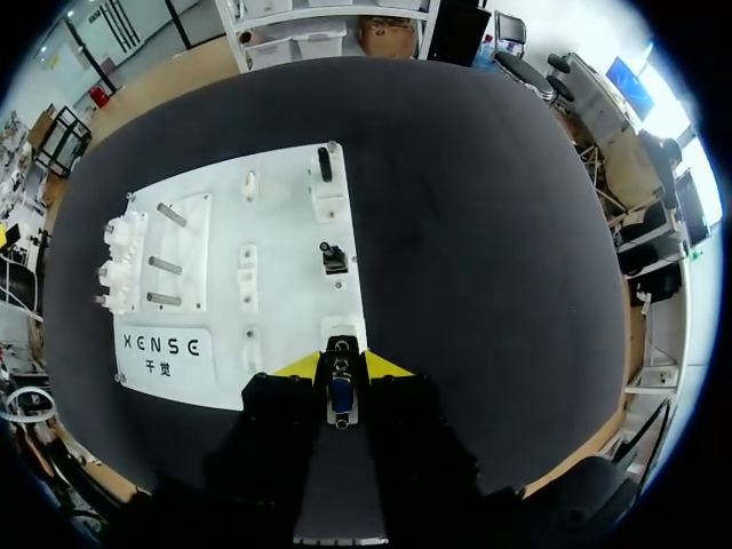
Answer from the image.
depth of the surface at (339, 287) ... 20 centimeters
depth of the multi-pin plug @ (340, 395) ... 9 centimeters
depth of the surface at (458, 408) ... 18 centimeters
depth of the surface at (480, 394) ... 18 centimeters
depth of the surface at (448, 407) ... 18 centimeters
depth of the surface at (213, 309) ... 19 centimeters
